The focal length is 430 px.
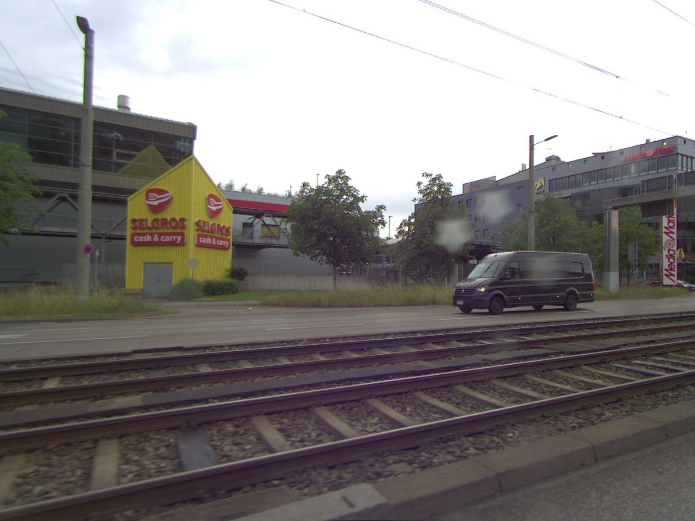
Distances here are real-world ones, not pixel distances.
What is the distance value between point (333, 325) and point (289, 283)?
911 inches

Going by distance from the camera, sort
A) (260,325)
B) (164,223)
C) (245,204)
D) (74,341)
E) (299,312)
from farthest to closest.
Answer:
(245,204) > (164,223) > (299,312) > (260,325) > (74,341)

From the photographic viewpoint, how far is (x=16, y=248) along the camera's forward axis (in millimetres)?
39540

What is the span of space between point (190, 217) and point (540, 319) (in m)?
23.8

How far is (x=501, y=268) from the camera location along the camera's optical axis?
19278mm

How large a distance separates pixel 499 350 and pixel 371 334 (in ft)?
9.16

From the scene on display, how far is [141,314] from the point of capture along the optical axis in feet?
56.1

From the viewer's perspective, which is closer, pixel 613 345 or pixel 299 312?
pixel 613 345

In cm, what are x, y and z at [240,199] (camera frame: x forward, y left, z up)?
(4934, 1208, 665)

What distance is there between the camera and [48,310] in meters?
16.8

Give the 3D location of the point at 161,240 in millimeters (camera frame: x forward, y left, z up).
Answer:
(29368, 12363, 1301)

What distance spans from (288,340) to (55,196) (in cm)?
4190

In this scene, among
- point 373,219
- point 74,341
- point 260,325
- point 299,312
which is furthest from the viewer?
point 373,219

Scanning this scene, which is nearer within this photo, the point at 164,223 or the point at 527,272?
the point at 527,272

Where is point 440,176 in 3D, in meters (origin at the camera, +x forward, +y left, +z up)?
(28.71, -6.30, 5.50)

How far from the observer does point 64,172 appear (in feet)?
125

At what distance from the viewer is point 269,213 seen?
44.0 m

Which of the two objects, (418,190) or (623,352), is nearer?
(623,352)

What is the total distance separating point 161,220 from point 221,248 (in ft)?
15.4

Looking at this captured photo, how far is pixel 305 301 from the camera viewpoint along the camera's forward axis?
23.3m

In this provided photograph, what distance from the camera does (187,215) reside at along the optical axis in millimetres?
29038

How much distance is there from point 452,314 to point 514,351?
7851mm

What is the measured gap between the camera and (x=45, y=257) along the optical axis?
40550mm
